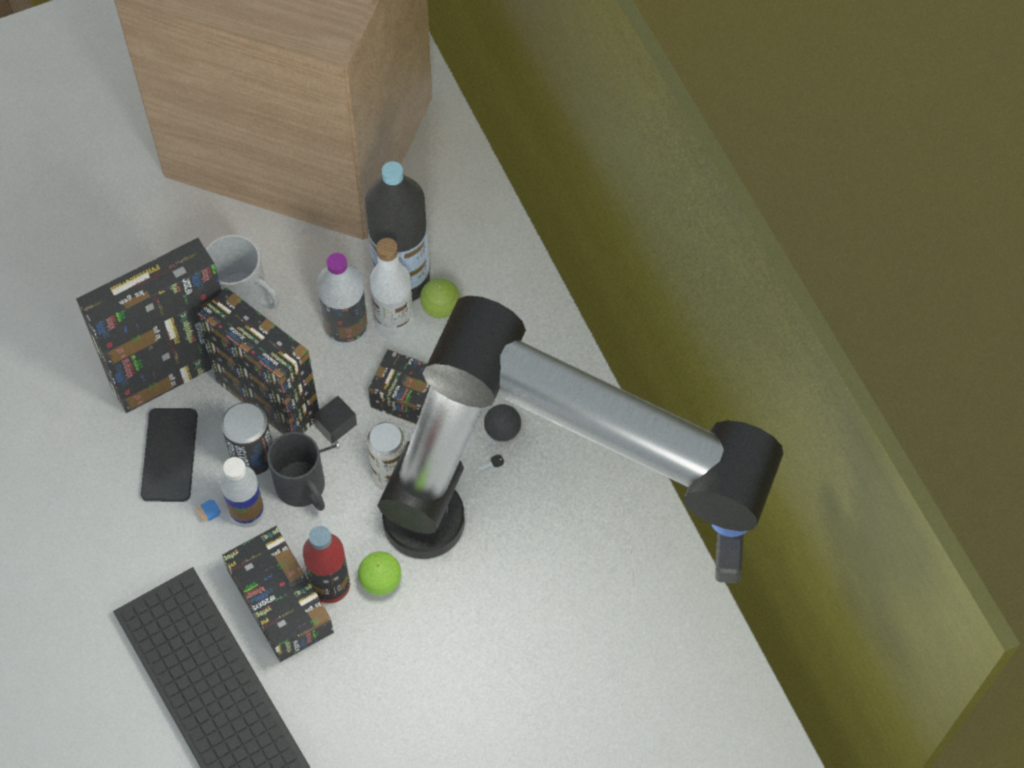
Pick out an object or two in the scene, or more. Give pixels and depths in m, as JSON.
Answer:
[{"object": "ball", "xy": [502, 422], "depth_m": 2.866}, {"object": "bottle", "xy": [342, 302], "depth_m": 2.858}]

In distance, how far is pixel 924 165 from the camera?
161.80 inches

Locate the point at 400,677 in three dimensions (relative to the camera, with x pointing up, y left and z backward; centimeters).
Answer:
(-41.7, 15.9, -274.3)

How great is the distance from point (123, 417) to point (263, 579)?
1.233 ft

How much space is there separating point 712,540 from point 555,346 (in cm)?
43.4

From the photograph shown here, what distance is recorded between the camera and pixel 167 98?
290.1 cm

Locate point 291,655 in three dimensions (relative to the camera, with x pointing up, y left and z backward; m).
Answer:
(-0.387, 0.315, -2.752)

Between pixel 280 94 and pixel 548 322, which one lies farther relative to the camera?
pixel 548 322

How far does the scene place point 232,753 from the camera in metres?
2.677

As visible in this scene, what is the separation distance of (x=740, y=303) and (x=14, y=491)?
1.120 metres

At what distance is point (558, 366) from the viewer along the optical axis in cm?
228.4

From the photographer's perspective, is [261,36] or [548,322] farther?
[548,322]

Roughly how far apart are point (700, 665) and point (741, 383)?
1.350ft

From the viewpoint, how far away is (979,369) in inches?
153.10

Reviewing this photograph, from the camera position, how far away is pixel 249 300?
2959mm

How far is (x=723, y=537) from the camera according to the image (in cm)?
241.1

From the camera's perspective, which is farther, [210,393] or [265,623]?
[210,393]

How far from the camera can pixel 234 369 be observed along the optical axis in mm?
2836
